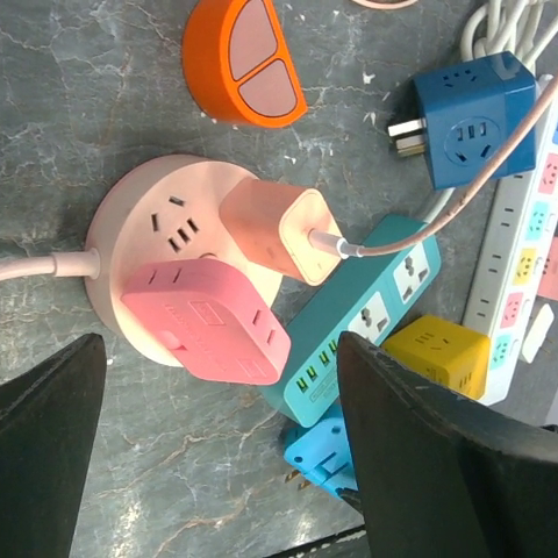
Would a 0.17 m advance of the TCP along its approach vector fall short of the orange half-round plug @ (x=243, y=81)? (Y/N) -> N
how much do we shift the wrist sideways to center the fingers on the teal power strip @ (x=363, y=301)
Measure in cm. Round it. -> 9 right
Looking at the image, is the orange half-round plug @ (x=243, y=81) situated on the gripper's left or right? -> right
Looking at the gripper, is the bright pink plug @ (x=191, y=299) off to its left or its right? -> left
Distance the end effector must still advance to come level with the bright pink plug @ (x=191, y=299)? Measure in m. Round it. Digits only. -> 0.03
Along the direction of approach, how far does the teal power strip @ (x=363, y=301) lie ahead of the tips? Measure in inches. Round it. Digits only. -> 4
